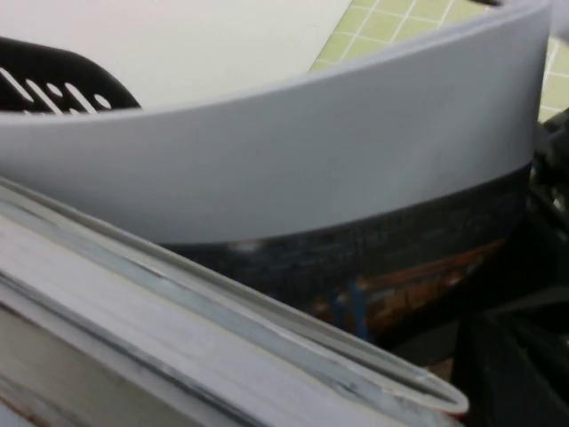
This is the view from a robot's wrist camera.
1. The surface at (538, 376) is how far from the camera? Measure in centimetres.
About 8.8cm from the camera.
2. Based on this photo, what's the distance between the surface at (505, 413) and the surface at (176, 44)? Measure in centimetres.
55.1cm
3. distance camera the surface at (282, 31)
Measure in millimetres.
Approximately 565mm.
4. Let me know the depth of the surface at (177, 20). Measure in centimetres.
The camera is 58.8cm from the surface at (177, 20).
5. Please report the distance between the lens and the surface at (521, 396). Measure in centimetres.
That's 8.3cm.
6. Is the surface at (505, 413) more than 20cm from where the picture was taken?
No
